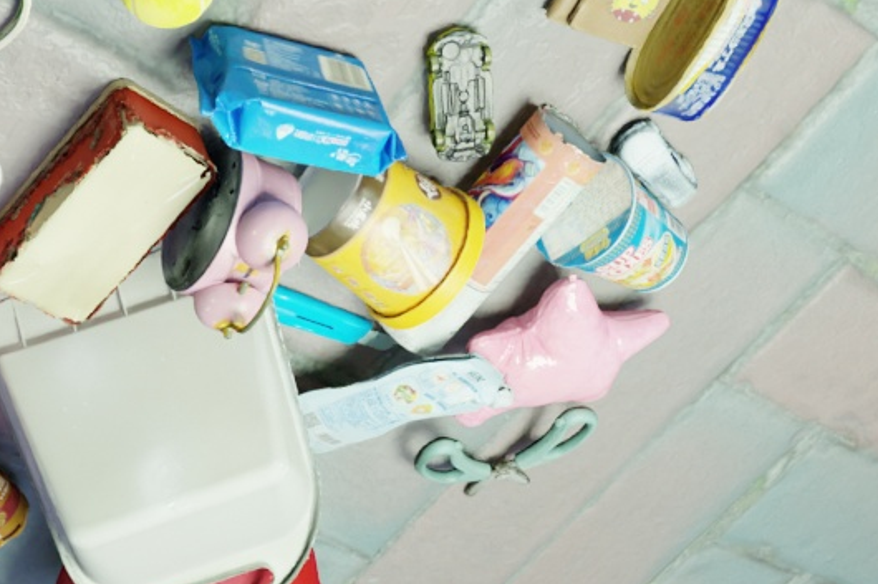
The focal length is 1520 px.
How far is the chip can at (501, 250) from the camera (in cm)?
120.3
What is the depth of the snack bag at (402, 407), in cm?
125.7
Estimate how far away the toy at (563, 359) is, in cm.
129.9
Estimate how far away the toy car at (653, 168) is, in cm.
123.8
